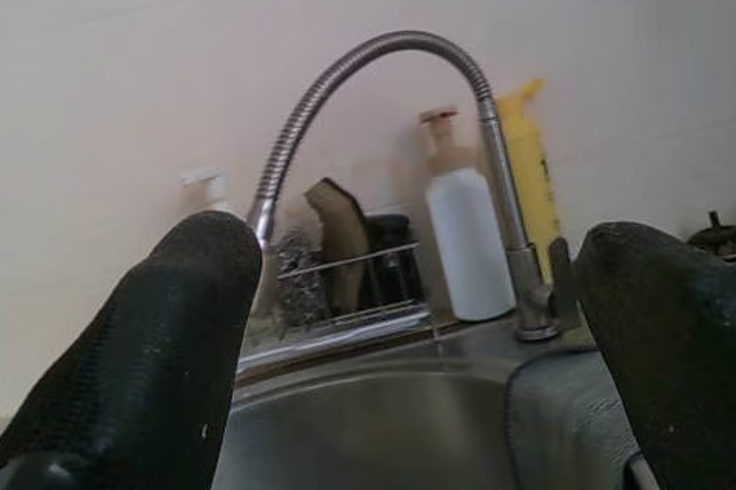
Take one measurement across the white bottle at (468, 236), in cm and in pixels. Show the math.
True size ≈ 18.7 cm
Opposite edges: (437, 110), (488, 318)
Size in pixels = √((488 - 437)² + (318 - 110)²) = 214 px
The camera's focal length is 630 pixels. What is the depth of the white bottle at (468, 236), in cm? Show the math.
Depth = focal length × true size / size in pixels = 630 × 18.7 / 214 = 55.1 cm
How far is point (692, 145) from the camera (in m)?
0.619
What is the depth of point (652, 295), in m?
0.082
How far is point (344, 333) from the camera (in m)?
0.537
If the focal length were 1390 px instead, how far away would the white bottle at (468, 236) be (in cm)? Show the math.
Depth = focal length × true size / size in pixels = 1390 × 18.7 / 214 = 121.5 cm
